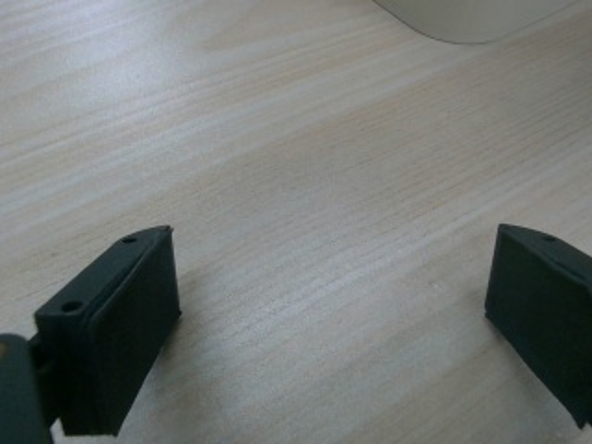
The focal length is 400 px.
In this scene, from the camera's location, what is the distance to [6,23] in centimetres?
16.5

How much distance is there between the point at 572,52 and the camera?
157mm

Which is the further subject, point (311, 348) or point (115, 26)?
point (115, 26)

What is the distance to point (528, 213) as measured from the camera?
12.2 centimetres

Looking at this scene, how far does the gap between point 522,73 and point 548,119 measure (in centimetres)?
2.3

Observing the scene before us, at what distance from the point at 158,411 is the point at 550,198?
128mm

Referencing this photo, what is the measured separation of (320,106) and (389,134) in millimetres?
26

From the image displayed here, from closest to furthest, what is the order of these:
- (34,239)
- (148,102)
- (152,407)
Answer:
1. (152,407)
2. (34,239)
3. (148,102)

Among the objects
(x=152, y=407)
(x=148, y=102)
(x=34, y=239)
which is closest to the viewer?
(x=152, y=407)

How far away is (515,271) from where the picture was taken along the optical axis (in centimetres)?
8.3

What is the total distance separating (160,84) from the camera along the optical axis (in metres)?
0.148

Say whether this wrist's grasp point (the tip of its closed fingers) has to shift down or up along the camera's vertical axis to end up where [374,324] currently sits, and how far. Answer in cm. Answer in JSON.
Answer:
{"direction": "down", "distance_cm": 2.0}

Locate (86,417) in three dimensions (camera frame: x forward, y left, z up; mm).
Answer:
(62, 32, -30)

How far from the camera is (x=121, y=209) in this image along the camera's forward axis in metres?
0.122

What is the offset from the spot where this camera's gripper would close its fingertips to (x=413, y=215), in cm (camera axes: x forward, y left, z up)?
(0.8, -2.4, 1.0)

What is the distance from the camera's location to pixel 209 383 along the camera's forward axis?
99 mm

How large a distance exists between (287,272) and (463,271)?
5.0 cm

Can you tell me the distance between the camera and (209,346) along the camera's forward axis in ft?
0.340

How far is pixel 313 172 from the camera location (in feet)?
0.422

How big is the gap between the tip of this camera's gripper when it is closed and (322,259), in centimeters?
0.5

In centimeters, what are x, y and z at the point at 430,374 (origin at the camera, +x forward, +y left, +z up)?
(10.1, -3.4, -3.9)

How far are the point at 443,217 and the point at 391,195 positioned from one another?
1.7cm

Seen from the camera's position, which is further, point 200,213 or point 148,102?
point 148,102

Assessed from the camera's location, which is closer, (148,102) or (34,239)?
(34,239)

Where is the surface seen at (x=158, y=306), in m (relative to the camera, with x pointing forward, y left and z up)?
(0.082, 0.028, -0.017)

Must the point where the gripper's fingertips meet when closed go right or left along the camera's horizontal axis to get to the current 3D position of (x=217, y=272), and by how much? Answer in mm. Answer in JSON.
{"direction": "left", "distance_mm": 34}

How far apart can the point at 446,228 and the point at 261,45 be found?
101mm
